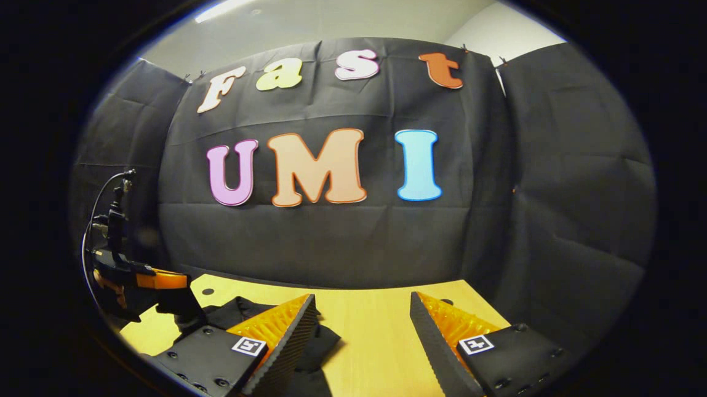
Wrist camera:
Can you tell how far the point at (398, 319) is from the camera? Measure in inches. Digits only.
17.9
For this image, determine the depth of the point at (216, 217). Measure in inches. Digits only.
29.5
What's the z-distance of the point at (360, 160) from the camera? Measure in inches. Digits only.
27.4
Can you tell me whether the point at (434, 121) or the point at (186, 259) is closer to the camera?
point at (434, 121)
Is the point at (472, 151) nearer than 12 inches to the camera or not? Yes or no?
no
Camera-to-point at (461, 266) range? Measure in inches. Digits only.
26.5
